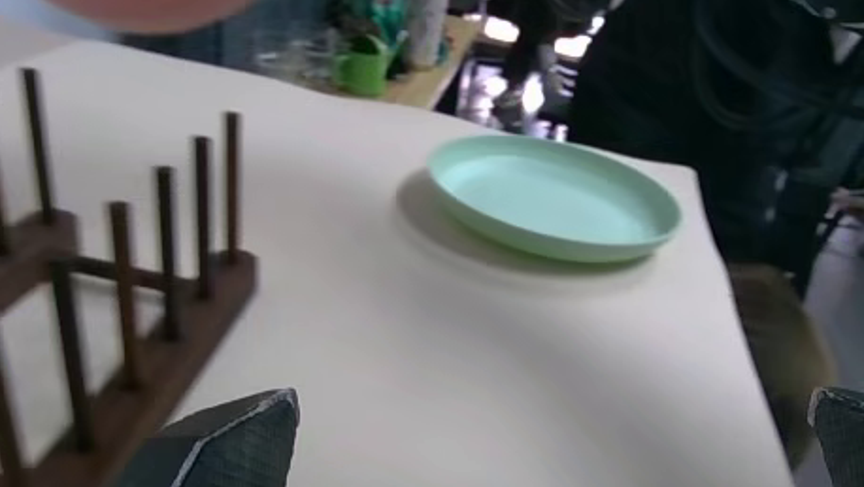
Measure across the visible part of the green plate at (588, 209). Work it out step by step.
Physical size ≈ 19.0 cm
Edges: (428, 174), (675, 228)
Size in pixels = √((675 - 428)² + (228 - 174)²) = 253 px
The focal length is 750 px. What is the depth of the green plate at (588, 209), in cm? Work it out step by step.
Distance = focal length × physical size / size in pixels = 750 × 19.0 / 253 = 56.3 cm
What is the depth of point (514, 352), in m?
0.40
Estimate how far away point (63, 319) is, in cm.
23.5
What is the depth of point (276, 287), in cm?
41.1
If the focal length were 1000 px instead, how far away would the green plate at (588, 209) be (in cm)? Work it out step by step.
Distance = focal length × physical size / size in pixels = 1000 × 19.0 / 253 = 75.1 cm
